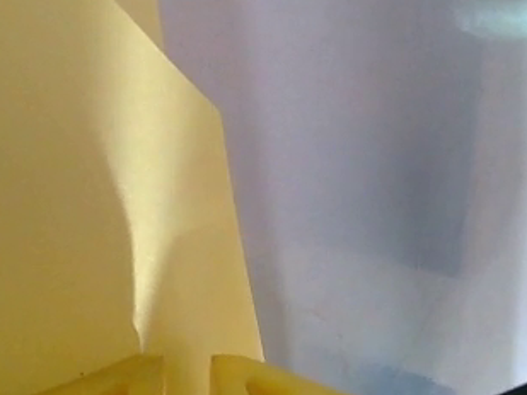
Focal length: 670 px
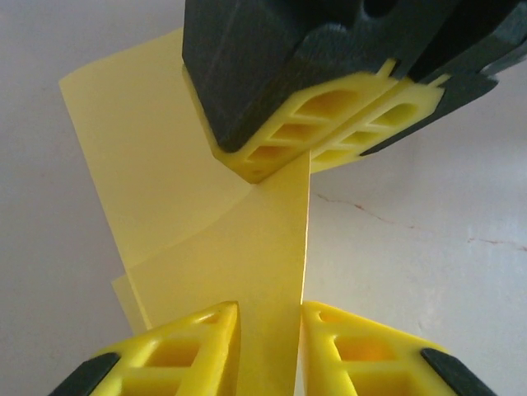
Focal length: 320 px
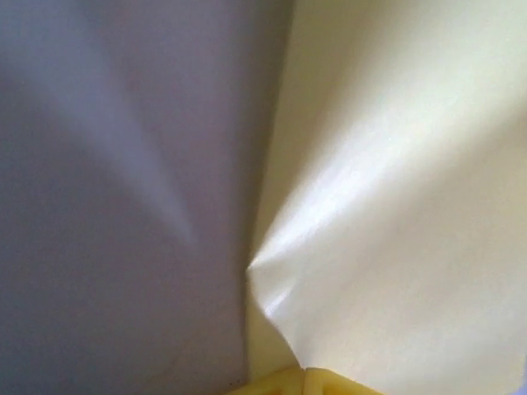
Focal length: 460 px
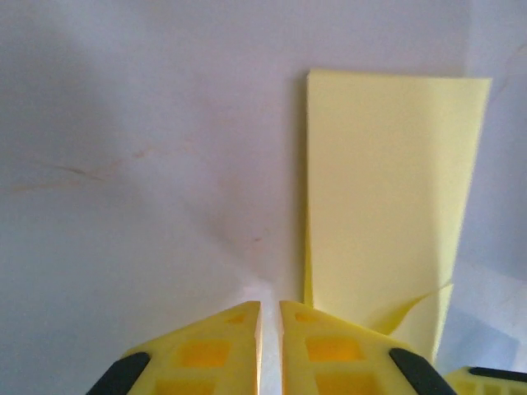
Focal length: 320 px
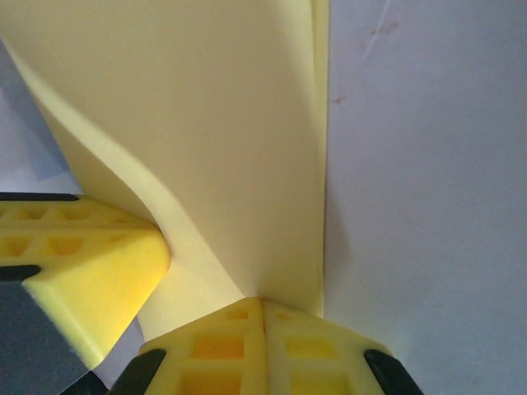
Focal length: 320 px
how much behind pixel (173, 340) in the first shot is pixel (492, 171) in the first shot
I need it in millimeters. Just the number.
166
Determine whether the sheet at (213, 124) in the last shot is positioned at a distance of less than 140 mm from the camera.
Yep
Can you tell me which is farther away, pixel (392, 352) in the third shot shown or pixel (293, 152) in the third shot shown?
pixel (392, 352) in the third shot shown
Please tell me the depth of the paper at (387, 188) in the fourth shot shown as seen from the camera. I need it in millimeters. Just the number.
125
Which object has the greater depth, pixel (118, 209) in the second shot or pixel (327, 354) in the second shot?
pixel (118, 209) in the second shot
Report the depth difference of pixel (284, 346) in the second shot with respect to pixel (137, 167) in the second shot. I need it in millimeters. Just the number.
-37
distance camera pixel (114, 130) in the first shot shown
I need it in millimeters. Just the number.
90
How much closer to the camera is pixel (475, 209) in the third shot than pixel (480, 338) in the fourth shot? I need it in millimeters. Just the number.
114
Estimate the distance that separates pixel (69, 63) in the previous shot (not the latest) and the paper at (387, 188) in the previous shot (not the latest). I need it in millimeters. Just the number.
108
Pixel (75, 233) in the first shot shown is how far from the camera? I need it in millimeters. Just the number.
87
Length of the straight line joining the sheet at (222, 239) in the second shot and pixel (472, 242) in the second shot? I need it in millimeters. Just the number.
105
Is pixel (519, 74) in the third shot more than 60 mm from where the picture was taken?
Yep
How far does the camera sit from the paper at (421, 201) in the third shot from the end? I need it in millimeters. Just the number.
91
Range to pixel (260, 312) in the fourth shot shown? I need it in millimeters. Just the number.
83
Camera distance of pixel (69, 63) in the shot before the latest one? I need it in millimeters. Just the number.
64
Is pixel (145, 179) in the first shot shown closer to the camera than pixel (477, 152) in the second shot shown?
Yep
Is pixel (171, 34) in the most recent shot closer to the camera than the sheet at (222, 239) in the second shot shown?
Yep
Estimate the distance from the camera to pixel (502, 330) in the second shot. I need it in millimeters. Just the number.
121
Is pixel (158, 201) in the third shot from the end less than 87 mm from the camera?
Yep
